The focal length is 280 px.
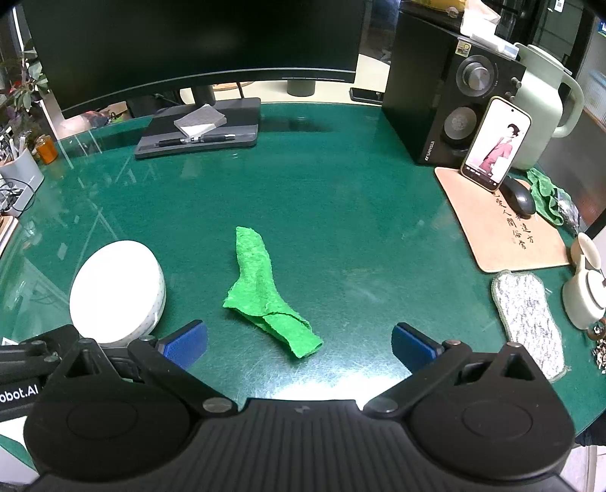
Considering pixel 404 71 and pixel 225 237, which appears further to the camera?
pixel 404 71

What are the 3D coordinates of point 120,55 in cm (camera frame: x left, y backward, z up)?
(27.2, -27.6, 30.5)

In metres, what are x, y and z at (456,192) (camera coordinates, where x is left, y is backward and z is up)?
(-0.242, -0.379, 0.099)

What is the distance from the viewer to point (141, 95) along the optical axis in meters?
0.35

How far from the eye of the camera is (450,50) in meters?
0.25

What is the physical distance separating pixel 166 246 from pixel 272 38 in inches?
12.36

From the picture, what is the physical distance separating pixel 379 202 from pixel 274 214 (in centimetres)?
14.2

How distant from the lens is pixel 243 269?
0.917ft

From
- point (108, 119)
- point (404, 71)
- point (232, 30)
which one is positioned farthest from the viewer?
point (108, 119)

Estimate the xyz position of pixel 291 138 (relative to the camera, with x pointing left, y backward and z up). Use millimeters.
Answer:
(13, -438, 196)

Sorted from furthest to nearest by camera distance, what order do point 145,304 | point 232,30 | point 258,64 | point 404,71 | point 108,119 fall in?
point 108,119 > point 404,71 > point 258,64 > point 232,30 > point 145,304

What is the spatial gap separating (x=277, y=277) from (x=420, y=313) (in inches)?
6.18

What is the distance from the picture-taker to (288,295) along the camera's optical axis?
0.28 metres

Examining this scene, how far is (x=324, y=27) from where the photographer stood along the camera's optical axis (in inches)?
11.36

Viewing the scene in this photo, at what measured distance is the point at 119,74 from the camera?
0.30 meters

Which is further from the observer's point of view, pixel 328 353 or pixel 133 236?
pixel 133 236

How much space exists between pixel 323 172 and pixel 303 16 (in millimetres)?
234

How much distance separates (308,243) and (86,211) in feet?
1.14

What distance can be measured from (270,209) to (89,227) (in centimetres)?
27.3

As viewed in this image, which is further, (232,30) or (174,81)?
(174,81)

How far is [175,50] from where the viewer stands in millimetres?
296

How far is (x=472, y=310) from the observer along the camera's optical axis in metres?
0.28

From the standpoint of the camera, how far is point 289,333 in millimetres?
226
